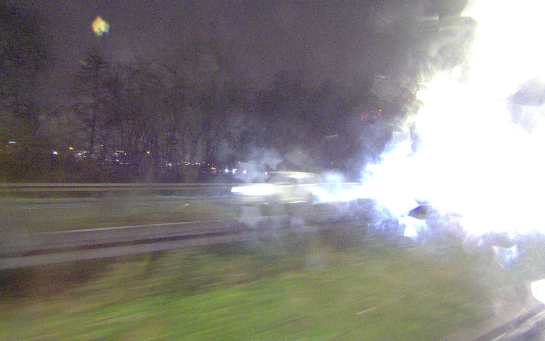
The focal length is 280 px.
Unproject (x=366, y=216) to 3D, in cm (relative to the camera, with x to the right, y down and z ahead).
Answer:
(164, 75, 497)

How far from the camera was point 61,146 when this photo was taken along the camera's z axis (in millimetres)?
14707

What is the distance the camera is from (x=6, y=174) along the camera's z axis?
45.8ft

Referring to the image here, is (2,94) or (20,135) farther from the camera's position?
(2,94)

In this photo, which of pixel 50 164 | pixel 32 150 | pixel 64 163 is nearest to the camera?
pixel 32 150

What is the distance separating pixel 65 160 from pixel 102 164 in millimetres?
3019

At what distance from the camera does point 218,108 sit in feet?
58.5

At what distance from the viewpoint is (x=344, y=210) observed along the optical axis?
455 cm

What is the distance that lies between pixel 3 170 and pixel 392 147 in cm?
2944

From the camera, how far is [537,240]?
19.1 ft

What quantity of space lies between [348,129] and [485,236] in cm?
2542

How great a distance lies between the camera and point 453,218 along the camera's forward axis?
6.56 m

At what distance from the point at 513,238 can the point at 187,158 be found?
16534 millimetres

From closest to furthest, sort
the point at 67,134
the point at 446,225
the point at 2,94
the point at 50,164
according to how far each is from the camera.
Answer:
1. the point at 446,225
2. the point at 67,134
3. the point at 50,164
4. the point at 2,94

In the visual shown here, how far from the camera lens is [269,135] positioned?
32440 millimetres

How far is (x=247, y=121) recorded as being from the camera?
771 inches

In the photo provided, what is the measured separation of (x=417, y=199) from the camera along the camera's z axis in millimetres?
6126

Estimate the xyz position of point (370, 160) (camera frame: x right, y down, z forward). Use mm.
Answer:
(9638, -1184, 28052)

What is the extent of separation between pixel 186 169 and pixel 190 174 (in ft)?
2.69

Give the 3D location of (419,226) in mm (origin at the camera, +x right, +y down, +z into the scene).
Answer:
(3030, 1074, 5853)

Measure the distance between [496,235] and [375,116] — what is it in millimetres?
21905

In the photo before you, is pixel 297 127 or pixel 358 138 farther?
pixel 297 127

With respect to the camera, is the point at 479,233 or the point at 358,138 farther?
the point at 358,138
